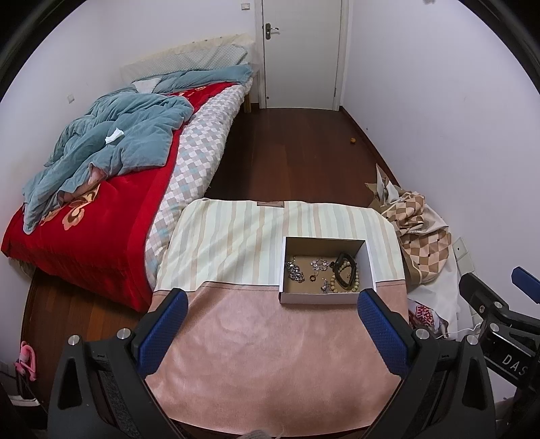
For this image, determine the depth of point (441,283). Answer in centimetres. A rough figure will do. around 65 cm
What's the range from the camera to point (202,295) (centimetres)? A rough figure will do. around 39 cm
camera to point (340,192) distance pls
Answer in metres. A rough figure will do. around 1.24 m
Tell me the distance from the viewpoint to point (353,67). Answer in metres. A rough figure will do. around 1.46 m
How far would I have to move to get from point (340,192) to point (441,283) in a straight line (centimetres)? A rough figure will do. around 81 cm
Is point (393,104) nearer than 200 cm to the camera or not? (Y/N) Y
